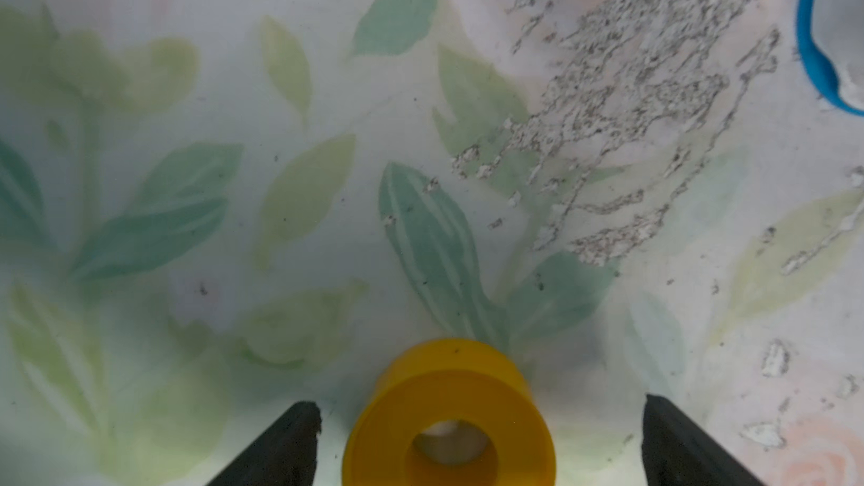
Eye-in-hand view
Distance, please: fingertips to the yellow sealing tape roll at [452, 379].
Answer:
0.012 m
